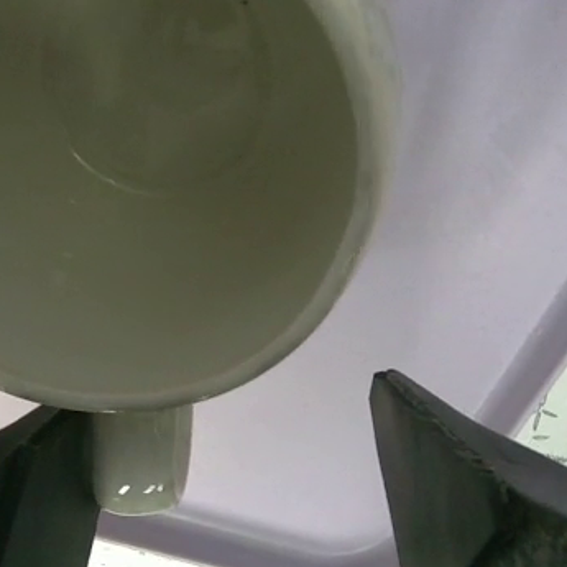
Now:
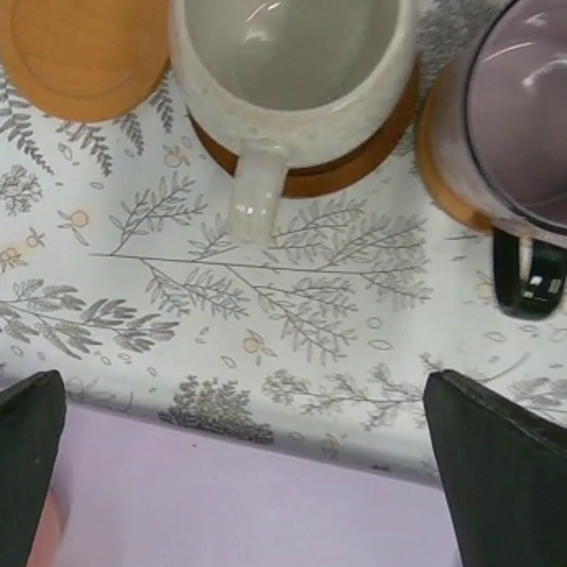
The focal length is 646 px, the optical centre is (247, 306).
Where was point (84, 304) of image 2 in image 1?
out of view
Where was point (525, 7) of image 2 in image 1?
out of view
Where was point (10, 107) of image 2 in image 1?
out of view
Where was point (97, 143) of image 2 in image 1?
out of view
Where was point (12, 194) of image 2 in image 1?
out of view
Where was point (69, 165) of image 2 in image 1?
out of view
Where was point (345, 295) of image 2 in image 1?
out of view
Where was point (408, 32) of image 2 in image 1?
out of view
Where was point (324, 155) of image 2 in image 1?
out of view
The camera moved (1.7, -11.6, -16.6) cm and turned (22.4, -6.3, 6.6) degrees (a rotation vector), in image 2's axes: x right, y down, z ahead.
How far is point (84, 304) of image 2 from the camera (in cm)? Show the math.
In image 1: out of view, so can't triangulate
Depth ~ 32.9 cm
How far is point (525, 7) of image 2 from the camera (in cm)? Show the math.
In image 1: out of view, so can't triangulate
Depth ~ 20.8 cm
